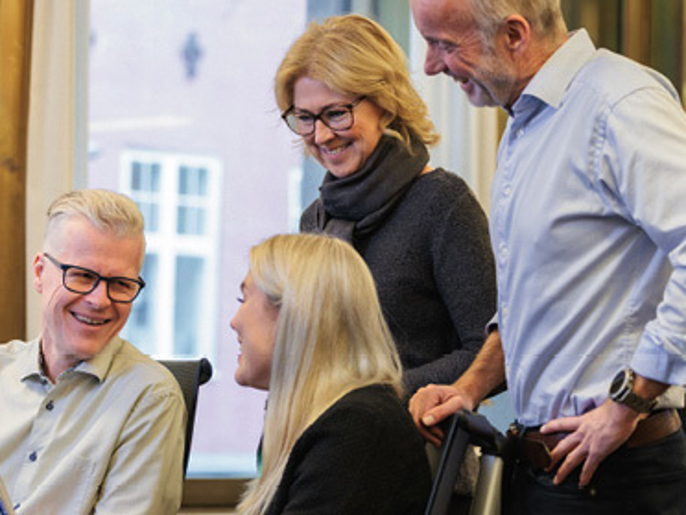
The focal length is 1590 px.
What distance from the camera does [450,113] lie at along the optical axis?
582cm

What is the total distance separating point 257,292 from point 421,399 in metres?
0.30

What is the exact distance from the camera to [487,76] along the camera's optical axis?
2263 millimetres

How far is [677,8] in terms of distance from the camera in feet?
22.7

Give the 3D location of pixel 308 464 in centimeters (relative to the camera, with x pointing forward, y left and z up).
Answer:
(214, 5, -28)

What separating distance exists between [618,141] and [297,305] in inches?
20.4

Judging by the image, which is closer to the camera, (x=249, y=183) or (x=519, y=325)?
(x=519, y=325)

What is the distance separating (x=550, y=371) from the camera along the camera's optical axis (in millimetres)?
2152

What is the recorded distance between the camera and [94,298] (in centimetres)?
267

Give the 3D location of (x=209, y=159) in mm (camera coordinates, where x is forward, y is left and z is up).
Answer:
(5424, 453, 331)

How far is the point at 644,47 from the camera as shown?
22.4 feet

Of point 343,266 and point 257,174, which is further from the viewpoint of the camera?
point 257,174

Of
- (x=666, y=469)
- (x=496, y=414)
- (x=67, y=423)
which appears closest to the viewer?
(x=666, y=469)

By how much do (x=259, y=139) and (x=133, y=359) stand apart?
2.89 meters

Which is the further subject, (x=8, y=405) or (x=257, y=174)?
(x=257, y=174)

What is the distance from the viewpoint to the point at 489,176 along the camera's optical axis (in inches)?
232

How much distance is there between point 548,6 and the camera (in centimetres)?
227

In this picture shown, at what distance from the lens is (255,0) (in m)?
5.57

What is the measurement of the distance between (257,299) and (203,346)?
3074mm

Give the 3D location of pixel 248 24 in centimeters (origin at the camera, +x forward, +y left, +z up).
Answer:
(555, 33, 81)

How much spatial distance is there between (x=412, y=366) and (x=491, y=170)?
3383 millimetres

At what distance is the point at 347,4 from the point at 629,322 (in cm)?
383

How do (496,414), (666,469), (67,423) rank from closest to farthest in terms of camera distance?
1. (666,469)
2. (67,423)
3. (496,414)
